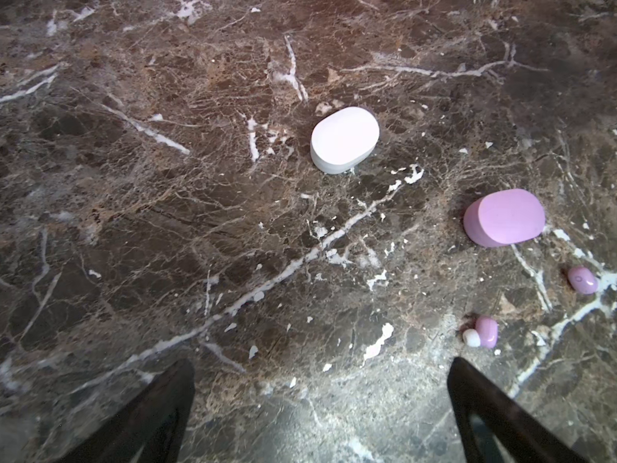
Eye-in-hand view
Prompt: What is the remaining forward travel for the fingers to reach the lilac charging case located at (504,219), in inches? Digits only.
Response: 4.8

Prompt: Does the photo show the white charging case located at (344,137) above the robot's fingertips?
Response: Yes

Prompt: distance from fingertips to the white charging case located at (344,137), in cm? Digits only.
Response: 16.4

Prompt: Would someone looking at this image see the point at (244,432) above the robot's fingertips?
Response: No

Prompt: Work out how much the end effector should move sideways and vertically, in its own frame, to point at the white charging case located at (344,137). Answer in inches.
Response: right by 0.9 / up by 2.0

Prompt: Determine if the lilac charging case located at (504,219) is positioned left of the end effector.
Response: No

